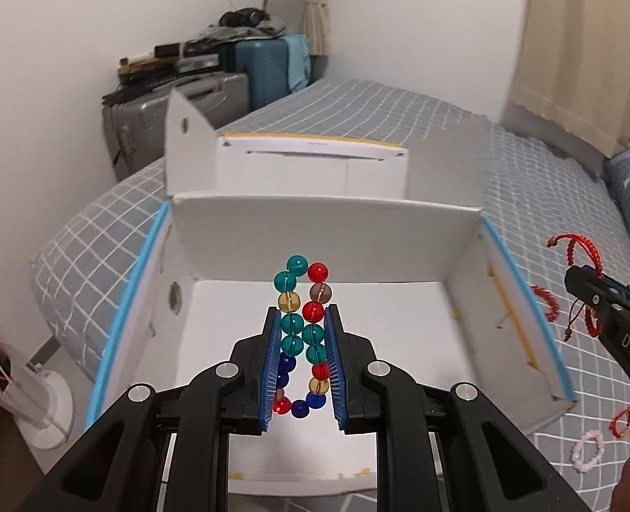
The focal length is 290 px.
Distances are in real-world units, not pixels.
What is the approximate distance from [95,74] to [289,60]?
72.6 centimetres

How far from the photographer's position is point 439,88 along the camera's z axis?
39.56 inches

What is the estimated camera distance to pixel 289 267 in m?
0.133

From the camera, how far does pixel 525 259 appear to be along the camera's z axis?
0.434 metres

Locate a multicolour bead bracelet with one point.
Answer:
[304,315]

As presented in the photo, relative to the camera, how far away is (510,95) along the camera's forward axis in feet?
2.699

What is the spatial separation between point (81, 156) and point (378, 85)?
118.0 centimetres

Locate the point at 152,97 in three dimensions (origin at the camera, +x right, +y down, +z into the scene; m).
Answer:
(-0.423, -0.414, 0.580)

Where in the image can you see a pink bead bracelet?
[589,449]

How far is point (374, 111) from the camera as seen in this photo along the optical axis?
0.921 metres

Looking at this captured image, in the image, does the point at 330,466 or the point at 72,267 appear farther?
the point at 72,267

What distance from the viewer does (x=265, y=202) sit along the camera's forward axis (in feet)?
0.858

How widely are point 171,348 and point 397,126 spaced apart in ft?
2.961

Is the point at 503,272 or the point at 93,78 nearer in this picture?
the point at 503,272

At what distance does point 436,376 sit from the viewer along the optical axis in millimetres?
270

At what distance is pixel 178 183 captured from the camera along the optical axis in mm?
271

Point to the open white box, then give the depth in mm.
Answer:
(327, 231), 291 mm

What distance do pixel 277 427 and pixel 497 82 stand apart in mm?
1343

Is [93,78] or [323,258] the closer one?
[323,258]

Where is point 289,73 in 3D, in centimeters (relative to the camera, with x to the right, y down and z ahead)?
(-9.3, -72.7, 98.0)
